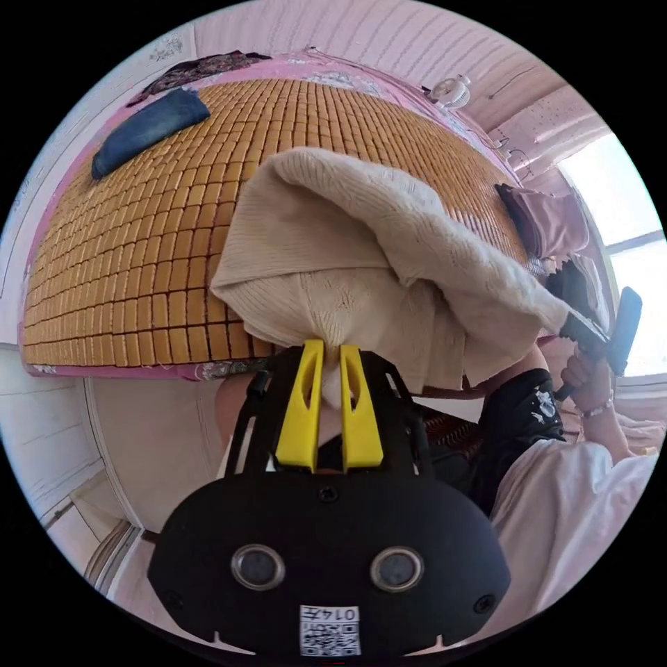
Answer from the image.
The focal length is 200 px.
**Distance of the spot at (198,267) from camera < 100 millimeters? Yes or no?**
no

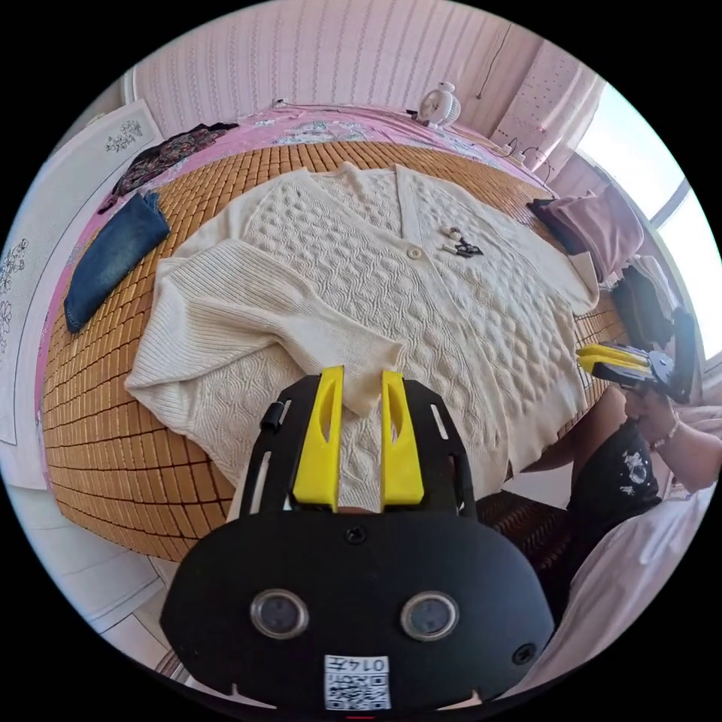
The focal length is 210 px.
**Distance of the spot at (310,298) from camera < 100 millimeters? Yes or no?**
no

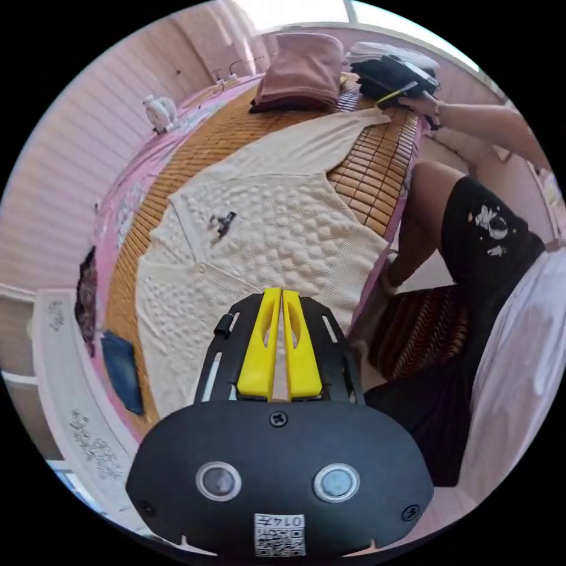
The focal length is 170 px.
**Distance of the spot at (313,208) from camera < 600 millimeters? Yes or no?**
yes

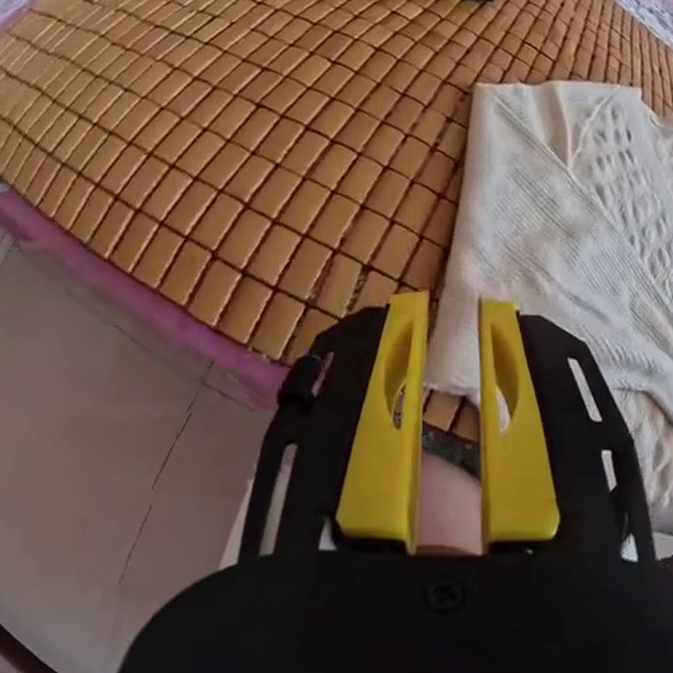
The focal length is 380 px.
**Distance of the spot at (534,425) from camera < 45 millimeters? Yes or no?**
no

